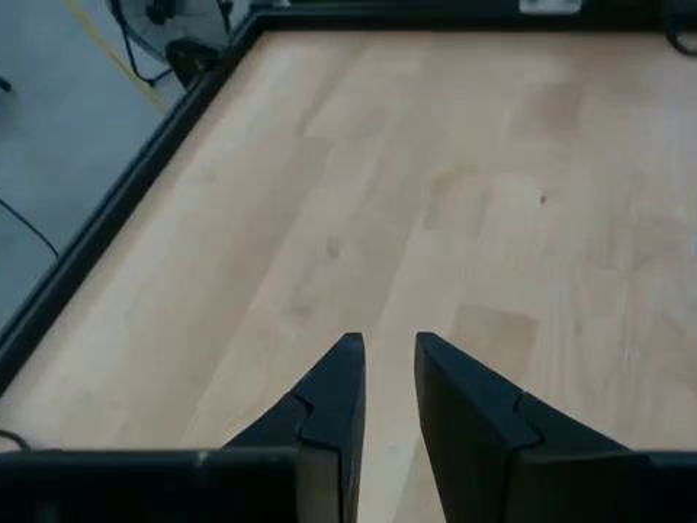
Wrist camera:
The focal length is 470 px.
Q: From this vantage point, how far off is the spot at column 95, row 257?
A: approximately 40.0 centimetres
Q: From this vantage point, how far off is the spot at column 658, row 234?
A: approximately 29.8 centimetres
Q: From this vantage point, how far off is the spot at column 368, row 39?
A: approximately 48.8 centimetres
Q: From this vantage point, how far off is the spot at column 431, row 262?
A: approximately 32.5 centimetres
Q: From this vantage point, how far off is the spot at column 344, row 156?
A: approximately 40.2 centimetres
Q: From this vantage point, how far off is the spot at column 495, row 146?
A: approximately 37.0 centimetres
